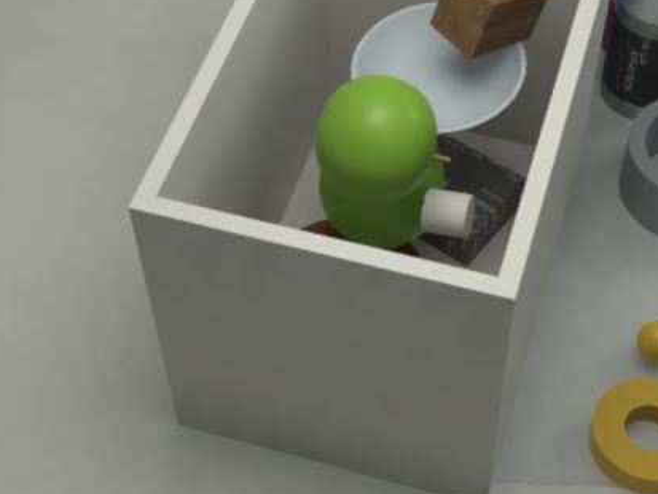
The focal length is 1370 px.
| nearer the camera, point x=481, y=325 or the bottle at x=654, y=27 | Point x=481, y=325. |
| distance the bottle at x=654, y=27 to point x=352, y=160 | 297 millimetres. |
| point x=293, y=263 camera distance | 686 millimetres. |
